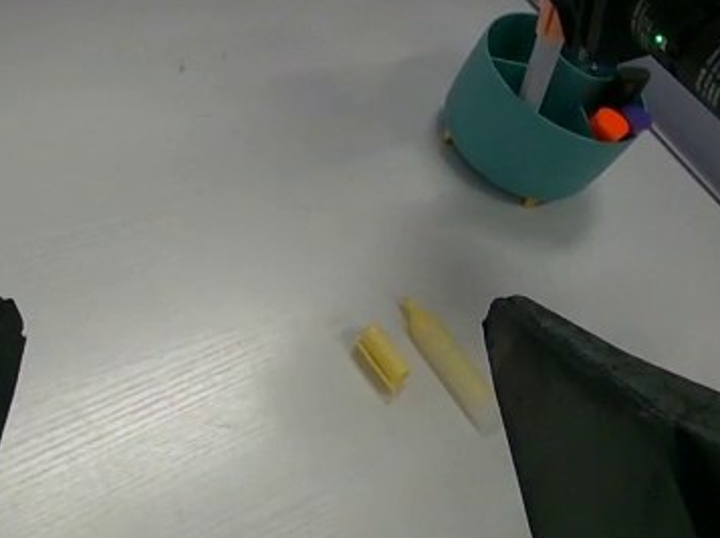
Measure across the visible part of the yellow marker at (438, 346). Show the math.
True size ≈ 10.2 cm
Opposite edges: (404, 300), (497, 424)
Size in the image = √((497 − 404)² + (424 − 300)²) = 155 px
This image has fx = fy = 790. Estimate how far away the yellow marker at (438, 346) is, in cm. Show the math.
Depth = focal length × true size ÷ size in the image = 790 × 10.2 ÷ 155 = 52.0 cm
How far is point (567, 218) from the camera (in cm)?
67.2
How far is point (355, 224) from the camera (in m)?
0.59
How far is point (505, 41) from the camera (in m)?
0.67
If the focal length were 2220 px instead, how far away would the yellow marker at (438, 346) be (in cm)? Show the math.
Depth = focal length × true size ÷ size in the image = 2220 × 10.2 ÷ 155 = 146.1 cm
